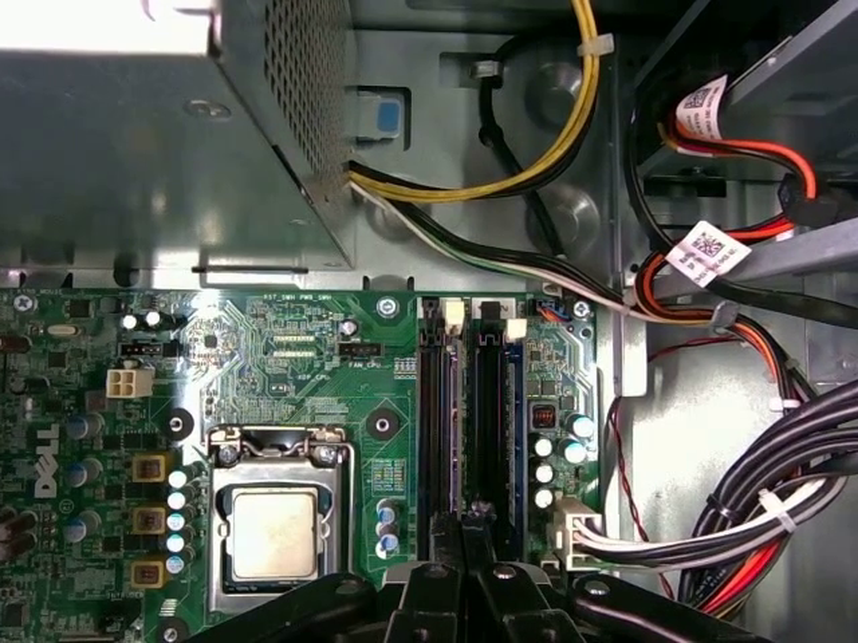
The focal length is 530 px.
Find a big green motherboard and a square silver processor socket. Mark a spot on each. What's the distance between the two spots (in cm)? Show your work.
Big green motherboard: pixel (212, 449), depth ~ 19.1 cm
Square silver processor socket: pixel (272, 545), depth ~ 18.8 cm
Gap in the image plane ~ 4.1 cm
Depth gap = 19.1 - 18.8 = 0.3 cm
Total distance = sqrt(gap in the image plane**2 + depth gap**2) = sqrt(4.1**2 + 0.3**2) = 4.1 cm
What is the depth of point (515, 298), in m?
0.201
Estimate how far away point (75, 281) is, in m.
0.202
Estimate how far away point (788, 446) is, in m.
0.148
